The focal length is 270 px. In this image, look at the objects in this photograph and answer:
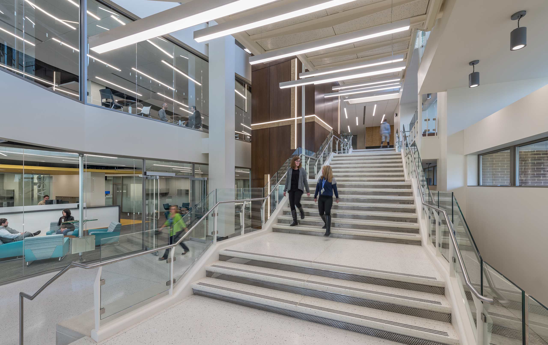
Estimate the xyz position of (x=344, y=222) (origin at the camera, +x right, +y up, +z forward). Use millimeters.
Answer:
(1516, -1080, 5703)

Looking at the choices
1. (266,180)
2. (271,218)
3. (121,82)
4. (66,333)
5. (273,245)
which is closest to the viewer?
(66,333)

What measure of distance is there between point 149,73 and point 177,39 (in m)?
1.93

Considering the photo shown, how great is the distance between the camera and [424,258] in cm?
402

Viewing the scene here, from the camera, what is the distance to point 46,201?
639cm

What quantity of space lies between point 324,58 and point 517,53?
5.45 metres

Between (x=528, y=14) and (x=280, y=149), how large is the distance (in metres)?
7.87

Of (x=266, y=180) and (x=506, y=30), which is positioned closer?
(x=506, y=30)

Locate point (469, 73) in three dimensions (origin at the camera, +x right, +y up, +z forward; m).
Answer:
(4.97, 2.51, 6.78)

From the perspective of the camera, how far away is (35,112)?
5387 mm

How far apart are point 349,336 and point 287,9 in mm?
4312

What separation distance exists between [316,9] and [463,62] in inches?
172

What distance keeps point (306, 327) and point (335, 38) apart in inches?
205

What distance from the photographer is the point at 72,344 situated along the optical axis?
110 inches

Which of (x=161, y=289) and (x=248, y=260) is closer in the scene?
(x=161, y=289)

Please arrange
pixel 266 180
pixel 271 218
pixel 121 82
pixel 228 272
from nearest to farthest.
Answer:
pixel 228 272 → pixel 271 218 → pixel 121 82 → pixel 266 180

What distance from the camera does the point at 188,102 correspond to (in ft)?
33.7

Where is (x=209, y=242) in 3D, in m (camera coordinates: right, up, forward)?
(-1.13, -1.23, 4.66)

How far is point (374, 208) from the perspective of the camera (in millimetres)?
6102

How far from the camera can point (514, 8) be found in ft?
12.9

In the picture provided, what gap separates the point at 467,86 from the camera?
25.7 ft

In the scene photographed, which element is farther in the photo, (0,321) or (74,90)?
(74,90)

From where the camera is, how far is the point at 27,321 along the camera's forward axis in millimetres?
4008
